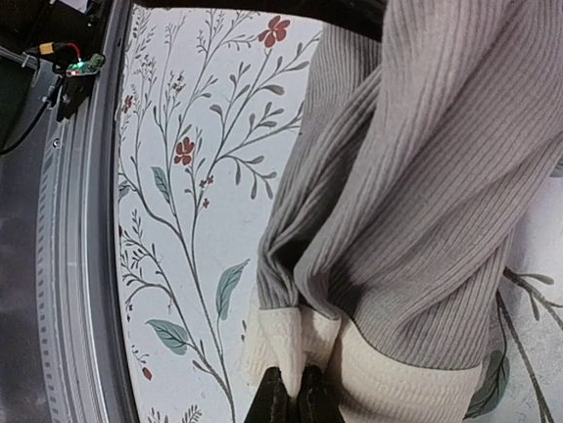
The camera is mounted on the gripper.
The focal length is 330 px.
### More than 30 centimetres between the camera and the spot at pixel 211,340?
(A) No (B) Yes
A

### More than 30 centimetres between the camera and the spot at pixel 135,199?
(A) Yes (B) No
B

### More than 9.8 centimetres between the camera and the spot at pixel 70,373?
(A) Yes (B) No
A

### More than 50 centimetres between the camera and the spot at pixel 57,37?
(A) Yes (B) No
B

